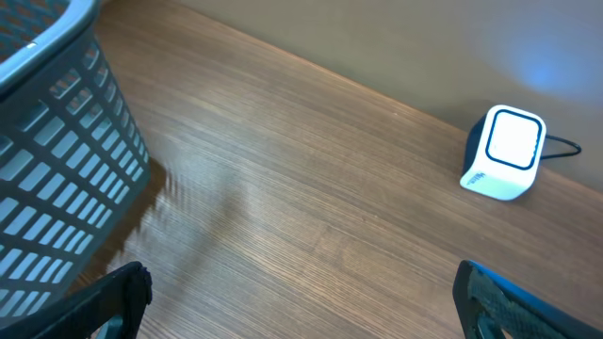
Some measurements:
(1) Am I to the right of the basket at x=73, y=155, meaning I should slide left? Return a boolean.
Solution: true
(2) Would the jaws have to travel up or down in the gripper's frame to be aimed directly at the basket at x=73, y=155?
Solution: down
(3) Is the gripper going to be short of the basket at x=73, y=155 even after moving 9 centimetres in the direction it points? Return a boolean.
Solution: true
